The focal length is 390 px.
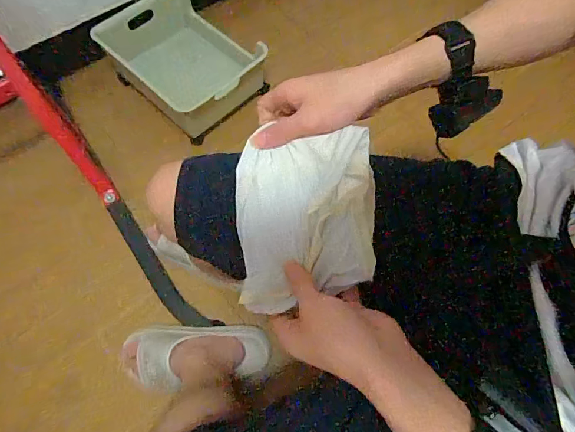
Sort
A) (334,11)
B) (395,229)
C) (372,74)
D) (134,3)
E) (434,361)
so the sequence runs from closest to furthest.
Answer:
(434,361) → (372,74) → (395,229) → (134,3) → (334,11)

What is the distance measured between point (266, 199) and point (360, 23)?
1.19m

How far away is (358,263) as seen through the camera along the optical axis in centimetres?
33.5

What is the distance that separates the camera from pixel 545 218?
1.089ft

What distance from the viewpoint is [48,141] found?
0.93m

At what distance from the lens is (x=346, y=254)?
339 mm

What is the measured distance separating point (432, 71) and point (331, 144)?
111 millimetres

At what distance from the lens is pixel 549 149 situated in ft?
1.25

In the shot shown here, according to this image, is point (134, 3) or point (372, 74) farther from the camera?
point (134, 3)

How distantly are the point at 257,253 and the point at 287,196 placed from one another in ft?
0.20

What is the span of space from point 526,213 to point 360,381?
0.22 m

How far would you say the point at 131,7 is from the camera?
1031mm

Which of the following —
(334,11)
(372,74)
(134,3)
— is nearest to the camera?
(372,74)

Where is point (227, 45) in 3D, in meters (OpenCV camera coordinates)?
(-0.181, -0.513, 1.168)

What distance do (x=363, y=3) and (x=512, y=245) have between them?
121.4 centimetres

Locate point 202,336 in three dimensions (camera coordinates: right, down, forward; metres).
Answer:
(-0.156, 0.223, 0.719)

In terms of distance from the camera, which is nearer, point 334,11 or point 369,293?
point 369,293

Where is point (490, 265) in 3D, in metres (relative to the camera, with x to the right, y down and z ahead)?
(0.177, 0.043, 0.331)

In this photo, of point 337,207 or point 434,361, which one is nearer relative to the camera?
point 434,361

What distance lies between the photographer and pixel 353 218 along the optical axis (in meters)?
0.35

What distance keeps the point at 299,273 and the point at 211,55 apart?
0.98 meters

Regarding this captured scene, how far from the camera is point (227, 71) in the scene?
1147 mm

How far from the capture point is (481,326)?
311mm
